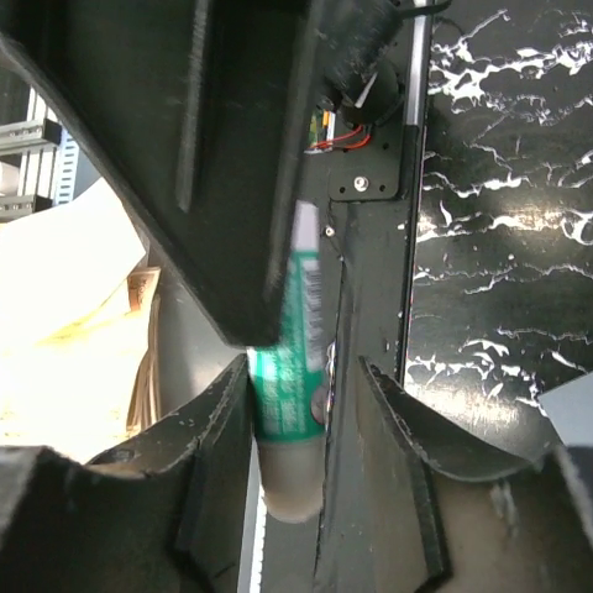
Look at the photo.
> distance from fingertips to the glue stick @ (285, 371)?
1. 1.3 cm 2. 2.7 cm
2.
